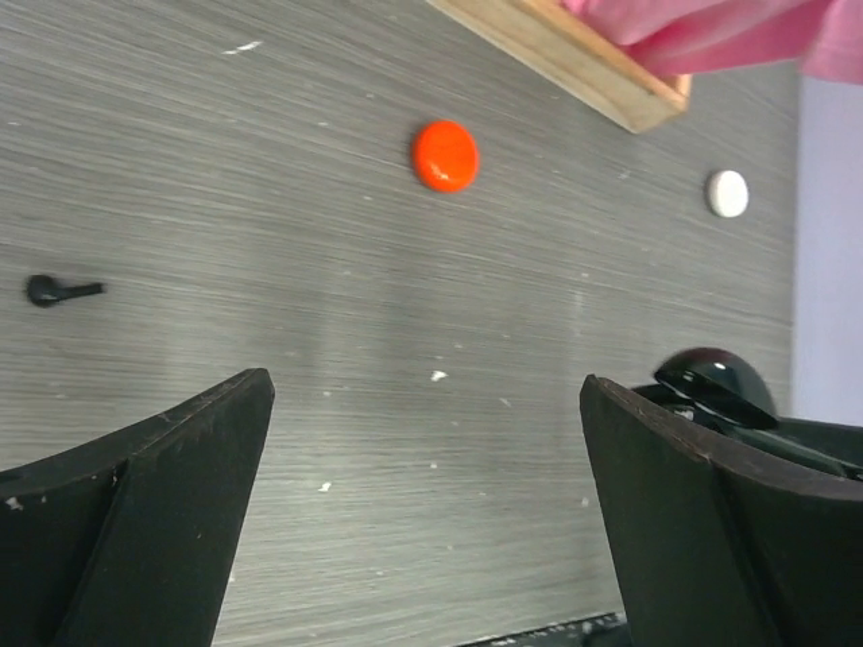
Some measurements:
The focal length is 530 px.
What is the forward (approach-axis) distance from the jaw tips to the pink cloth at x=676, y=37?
13.7 inches

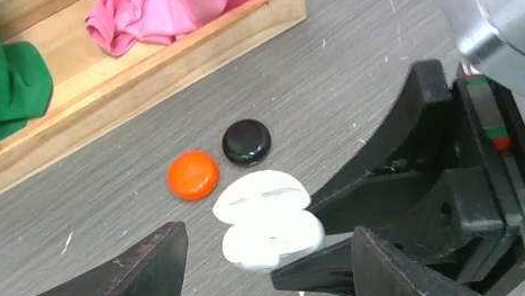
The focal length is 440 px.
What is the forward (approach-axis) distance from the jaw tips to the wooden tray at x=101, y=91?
10.7 inches

